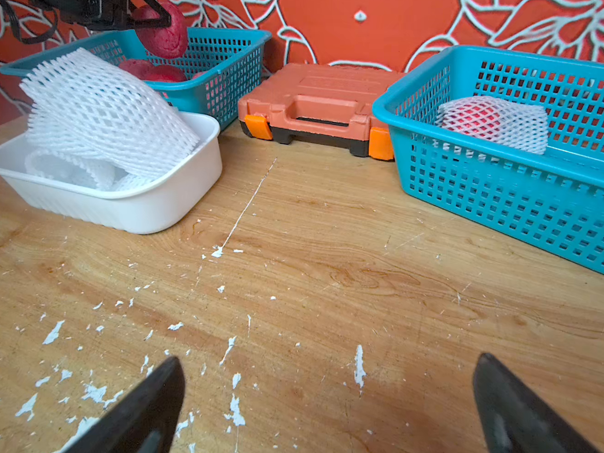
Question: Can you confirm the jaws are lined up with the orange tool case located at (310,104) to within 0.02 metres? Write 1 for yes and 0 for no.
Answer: 0

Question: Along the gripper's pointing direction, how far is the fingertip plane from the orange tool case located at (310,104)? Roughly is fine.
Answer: Around 16 inches forward.

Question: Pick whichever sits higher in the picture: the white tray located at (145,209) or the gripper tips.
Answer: In the picture, the white tray located at (145,209) appears higher than the gripper tips.

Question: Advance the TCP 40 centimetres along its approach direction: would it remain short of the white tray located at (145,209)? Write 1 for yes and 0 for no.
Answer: 0

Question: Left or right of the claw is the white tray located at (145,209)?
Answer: Left, judging by the image.

